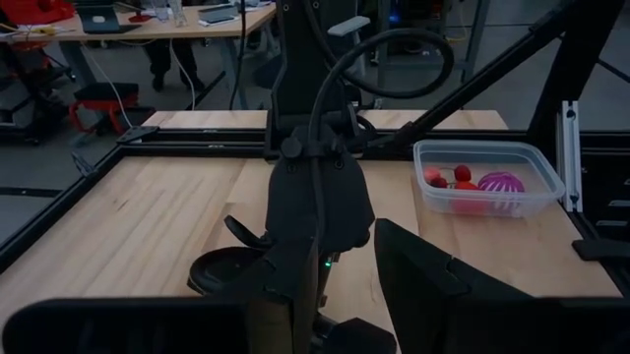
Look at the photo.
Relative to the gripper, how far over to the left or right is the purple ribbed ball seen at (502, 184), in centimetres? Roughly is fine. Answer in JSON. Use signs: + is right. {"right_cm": 23}
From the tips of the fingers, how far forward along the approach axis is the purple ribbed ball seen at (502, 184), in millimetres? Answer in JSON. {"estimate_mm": 291}
